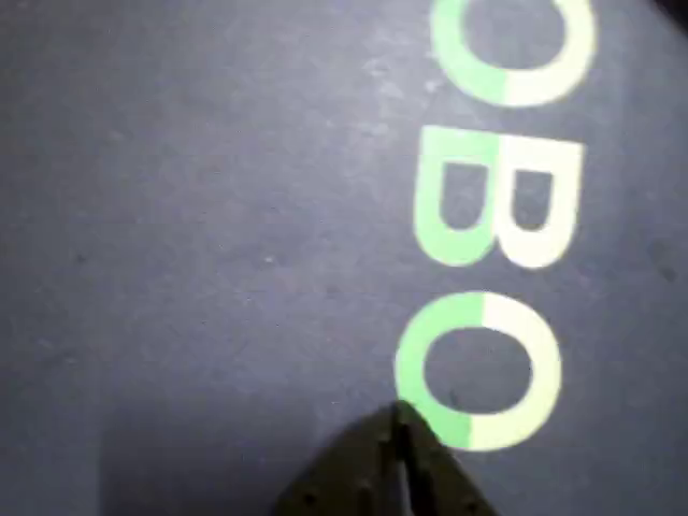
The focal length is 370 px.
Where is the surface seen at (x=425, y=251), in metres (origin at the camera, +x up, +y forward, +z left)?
(0.003, 0.104, -0.023)

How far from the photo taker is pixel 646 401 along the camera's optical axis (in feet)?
0.359

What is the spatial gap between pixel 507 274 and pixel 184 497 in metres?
0.105

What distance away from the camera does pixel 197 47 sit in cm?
9.8

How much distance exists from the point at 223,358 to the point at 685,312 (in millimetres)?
135

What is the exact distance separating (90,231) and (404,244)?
0.081 m

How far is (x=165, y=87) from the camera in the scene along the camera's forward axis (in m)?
0.097

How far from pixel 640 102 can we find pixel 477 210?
0.199ft

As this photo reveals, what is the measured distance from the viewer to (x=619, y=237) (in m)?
0.109

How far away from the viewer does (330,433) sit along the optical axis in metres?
0.100

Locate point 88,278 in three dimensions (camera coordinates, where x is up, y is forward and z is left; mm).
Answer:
(-4, 95, 64)

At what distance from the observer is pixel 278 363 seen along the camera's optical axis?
0.325 ft

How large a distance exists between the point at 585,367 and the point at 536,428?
2.2cm

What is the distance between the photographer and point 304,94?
3.97 inches

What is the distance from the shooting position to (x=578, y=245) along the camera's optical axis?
4.24 inches

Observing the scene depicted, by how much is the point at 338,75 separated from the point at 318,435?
3.83 inches

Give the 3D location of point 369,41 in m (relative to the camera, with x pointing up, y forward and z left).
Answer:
(0.061, 0.103, -0.007)

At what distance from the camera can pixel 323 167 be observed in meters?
0.101
